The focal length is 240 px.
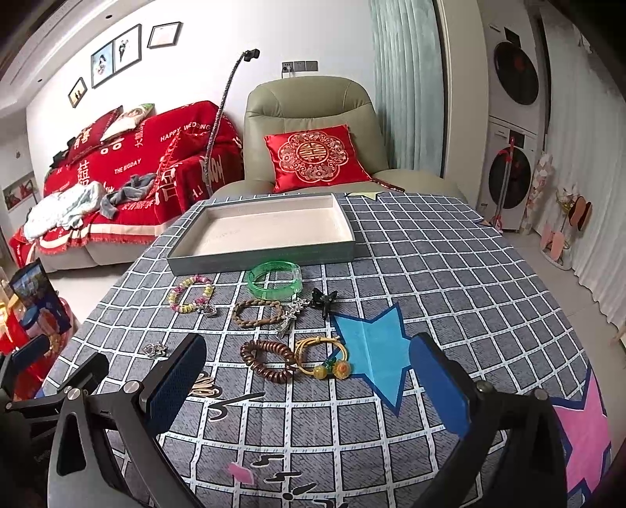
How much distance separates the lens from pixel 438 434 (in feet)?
0.476

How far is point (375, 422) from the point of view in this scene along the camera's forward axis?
0.167 meters

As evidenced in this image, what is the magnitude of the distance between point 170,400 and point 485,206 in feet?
6.270

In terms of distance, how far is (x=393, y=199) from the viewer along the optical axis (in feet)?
1.810

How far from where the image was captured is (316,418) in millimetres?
176

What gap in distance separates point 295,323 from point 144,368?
7.49 inches

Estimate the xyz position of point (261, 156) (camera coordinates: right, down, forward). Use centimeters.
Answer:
(-23.0, -56.6, 112.9)

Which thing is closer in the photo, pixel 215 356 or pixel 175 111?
pixel 215 356

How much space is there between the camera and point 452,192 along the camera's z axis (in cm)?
74.7

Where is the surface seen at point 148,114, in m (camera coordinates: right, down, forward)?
(-1.304, -1.255, 1.360)

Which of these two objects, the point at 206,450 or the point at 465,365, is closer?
the point at 206,450

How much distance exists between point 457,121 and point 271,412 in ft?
4.263

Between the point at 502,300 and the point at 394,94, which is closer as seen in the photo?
the point at 502,300

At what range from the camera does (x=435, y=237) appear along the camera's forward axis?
15.72 inches

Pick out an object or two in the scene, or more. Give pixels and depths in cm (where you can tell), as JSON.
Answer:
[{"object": "checked table", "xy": [430, 273], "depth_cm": 31.9}, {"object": "brown coil bracelet", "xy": [268, 359]}, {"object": "empty tray", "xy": [274, 222], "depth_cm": 46.9}]

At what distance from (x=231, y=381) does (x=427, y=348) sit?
7.50 inches

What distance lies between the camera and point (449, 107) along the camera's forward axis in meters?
0.799

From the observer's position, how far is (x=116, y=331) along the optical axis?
25.7 cm
